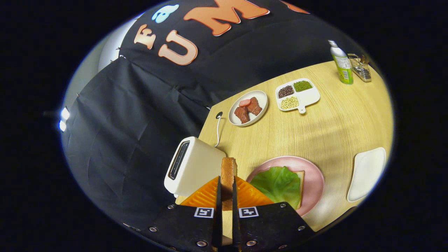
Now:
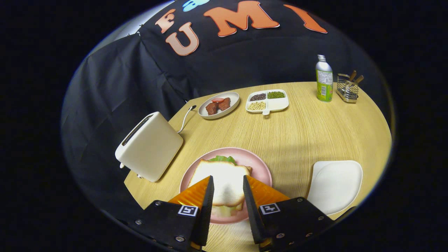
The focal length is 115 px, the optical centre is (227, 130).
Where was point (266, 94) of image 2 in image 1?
[292, 86]
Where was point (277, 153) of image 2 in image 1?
[324, 152]
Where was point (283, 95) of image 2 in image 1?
[310, 84]
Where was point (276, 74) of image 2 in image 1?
[289, 60]
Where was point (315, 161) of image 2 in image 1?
[355, 153]
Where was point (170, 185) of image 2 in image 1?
hidden
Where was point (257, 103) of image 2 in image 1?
[288, 98]
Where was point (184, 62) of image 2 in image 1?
[191, 70]
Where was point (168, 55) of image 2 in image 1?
[170, 68]
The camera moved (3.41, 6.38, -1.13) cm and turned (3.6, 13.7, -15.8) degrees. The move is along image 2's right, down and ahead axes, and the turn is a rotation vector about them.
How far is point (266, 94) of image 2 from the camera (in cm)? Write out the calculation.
In image 1: (292, 86)
Lens distortion: too large to triangulate
Estimated depth ≈ 43.3 cm
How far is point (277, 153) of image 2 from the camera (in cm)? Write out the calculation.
In image 1: (324, 152)
Lens distortion: too large to triangulate
Estimated depth ≈ 24.5 cm
